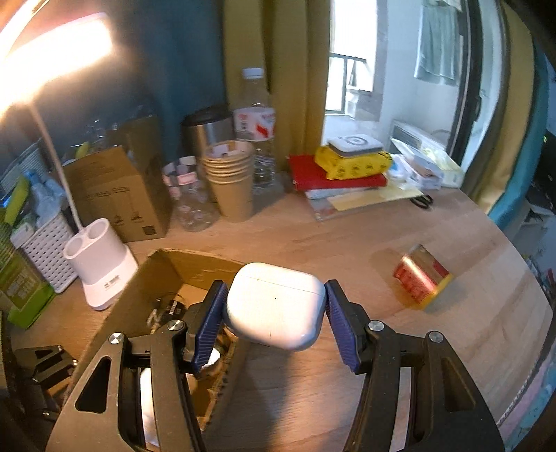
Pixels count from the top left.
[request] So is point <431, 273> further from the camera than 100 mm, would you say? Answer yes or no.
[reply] Yes
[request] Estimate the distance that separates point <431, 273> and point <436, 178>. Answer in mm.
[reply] 299 mm
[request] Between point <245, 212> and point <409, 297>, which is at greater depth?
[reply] Point <245, 212>
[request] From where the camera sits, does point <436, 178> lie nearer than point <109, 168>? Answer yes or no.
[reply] No
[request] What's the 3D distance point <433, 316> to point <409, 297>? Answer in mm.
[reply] 44 mm
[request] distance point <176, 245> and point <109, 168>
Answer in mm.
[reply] 156 mm
